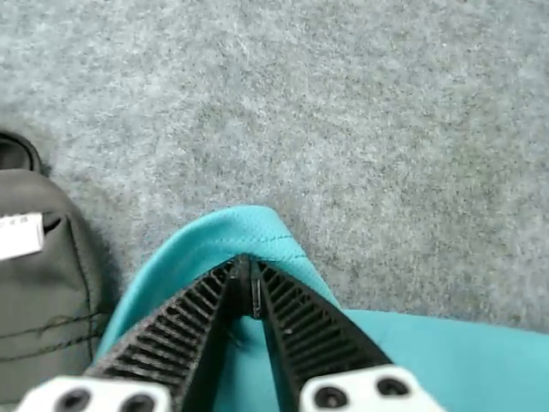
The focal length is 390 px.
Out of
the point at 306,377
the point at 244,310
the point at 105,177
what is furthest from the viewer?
the point at 105,177

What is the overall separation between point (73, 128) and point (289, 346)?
134 millimetres

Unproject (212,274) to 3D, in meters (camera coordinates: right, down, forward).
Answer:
(-0.016, 0.022, 0.119)

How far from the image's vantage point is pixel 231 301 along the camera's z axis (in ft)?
0.396

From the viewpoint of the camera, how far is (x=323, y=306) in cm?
10.2

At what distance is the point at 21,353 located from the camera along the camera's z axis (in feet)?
0.399

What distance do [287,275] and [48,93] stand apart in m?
0.136

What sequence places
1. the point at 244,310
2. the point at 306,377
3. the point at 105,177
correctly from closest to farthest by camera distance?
the point at 306,377 → the point at 244,310 → the point at 105,177

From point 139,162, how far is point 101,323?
6.6 cm

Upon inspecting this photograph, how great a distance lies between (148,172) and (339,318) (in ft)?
0.329

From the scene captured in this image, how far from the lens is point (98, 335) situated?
0.410ft

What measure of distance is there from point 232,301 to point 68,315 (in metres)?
0.053

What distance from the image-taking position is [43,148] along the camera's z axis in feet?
0.538

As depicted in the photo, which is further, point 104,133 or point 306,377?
point 104,133

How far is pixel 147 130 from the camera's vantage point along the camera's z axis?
16.7 centimetres

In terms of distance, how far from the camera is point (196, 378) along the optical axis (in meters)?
0.084

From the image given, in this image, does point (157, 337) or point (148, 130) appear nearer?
point (157, 337)

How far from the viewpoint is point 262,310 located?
0.114 metres

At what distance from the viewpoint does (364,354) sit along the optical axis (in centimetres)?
8.6

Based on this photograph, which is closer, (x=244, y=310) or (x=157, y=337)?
(x=157, y=337)

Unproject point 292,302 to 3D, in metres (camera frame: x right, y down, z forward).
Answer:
(0.008, 0.027, 0.105)

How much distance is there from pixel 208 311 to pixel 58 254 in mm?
58

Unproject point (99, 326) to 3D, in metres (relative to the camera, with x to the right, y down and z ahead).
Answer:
(-0.053, 0.040, 0.126)
